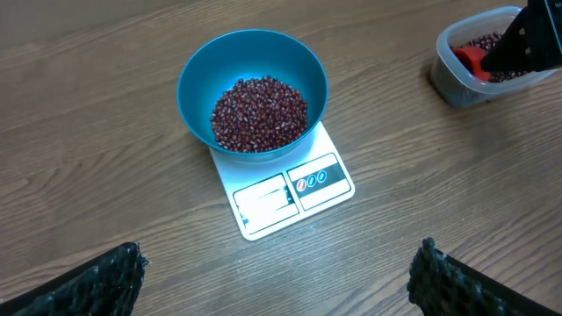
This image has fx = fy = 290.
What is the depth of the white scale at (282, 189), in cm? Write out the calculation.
True span ≈ 15.2 cm
Edges: (227, 197), (337, 153)
Span in the image = √((337 - 227)² + (197 - 153)²) = 118 px
Depth = focal length × true span / span in the image = 290 × 15.2 / 118 = 37.4 cm
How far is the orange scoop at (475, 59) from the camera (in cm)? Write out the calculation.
True span ≈ 3.2 cm
Edges: (467, 68), (485, 50)
Span in the image = √((485 - 467)² + (68 - 50)²) = 25 px
Depth = focal length × true span / span in the image = 290 × 3.2 / 25 = 37.1 cm
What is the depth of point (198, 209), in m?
0.36
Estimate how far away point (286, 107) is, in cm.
36.1
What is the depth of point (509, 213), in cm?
36.7
